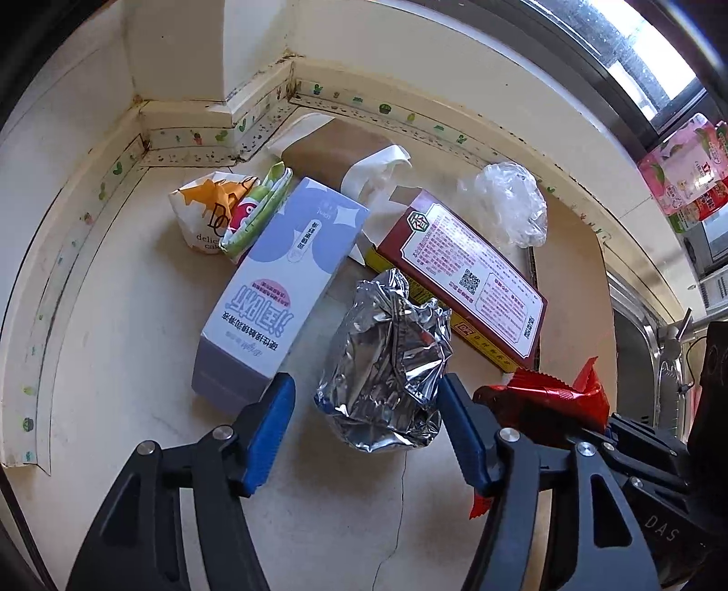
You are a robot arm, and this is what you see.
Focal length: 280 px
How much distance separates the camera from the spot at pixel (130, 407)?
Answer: 0.105 metres
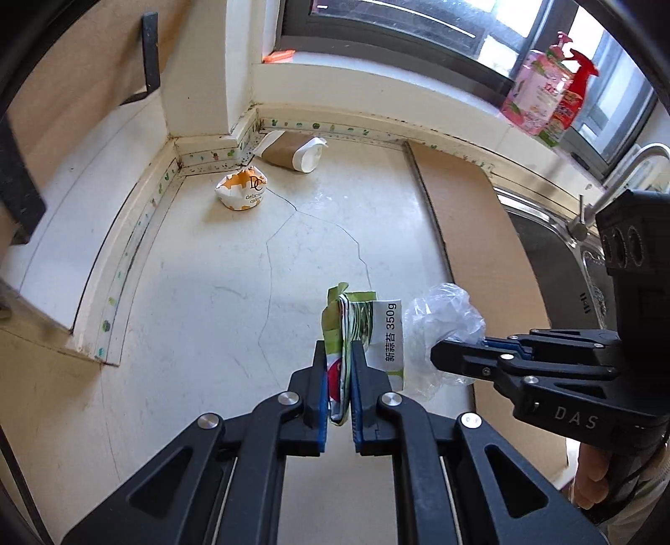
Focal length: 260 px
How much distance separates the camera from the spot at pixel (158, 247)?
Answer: 0.220 metres
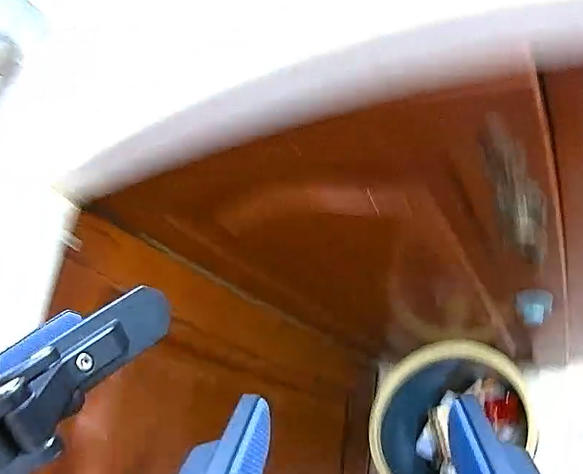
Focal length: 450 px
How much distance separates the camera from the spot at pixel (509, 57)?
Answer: 0.163 metres
